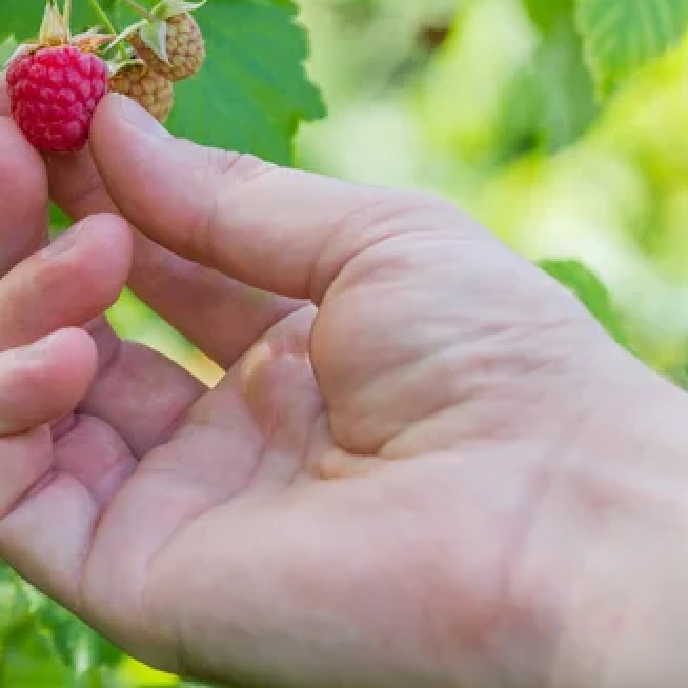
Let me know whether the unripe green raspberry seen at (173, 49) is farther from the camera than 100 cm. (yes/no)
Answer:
No.
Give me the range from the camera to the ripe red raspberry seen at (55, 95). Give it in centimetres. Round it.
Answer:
~42 cm.
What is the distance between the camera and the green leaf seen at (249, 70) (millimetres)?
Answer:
~487 mm.
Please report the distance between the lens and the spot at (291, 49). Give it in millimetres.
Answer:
~487 mm.
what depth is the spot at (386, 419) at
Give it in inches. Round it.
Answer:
~17 in.
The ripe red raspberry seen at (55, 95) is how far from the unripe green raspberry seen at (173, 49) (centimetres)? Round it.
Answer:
~3 cm.
